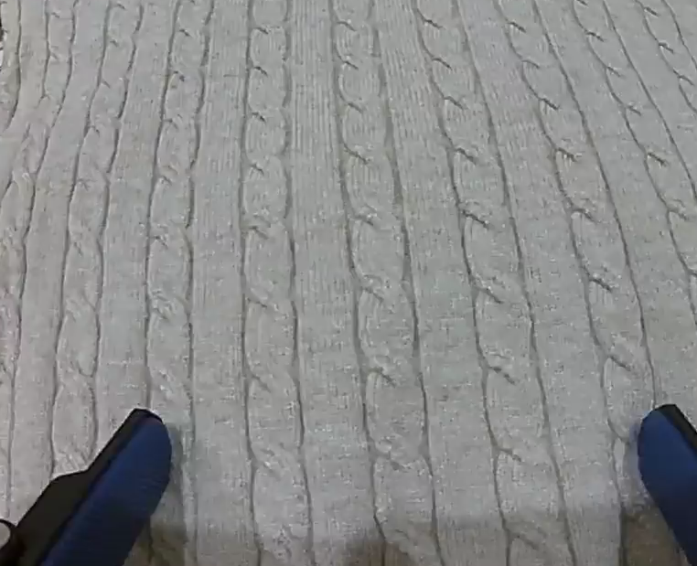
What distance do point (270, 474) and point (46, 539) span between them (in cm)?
5.5

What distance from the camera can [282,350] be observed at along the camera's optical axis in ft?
0.42

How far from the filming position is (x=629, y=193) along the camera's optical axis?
0.14 meters

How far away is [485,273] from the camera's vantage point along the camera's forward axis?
0.13m

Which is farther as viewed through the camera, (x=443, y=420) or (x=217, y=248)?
(x=217, y=248)

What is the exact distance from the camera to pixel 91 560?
81 mm

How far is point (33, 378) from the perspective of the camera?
13.1 cm

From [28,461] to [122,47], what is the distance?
14.3 centimetres

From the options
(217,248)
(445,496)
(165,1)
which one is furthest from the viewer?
(165,1)

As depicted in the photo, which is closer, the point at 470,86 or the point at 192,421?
the point at 192,421

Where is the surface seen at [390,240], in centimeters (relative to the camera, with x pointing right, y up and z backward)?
(1.0, 1.0, -13.8)

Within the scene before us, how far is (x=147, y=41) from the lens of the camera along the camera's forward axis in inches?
7.10

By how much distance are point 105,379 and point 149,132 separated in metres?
0.08

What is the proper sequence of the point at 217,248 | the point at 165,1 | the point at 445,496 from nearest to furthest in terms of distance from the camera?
the point at 445,496
the point at 217,248
the point at 165,1

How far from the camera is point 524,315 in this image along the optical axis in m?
0.13

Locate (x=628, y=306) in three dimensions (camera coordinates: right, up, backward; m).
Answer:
(0.067, -0.006, -0.124)

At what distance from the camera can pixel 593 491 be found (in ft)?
0.36

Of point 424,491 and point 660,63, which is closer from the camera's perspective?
point 424,491

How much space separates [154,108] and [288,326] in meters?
0.09

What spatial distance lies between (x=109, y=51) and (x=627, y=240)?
0.601 feet

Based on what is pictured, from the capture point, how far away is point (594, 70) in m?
0.16

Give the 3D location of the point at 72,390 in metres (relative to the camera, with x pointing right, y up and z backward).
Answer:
(-0.071, -0.027, -0.129)

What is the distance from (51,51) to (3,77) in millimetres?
23
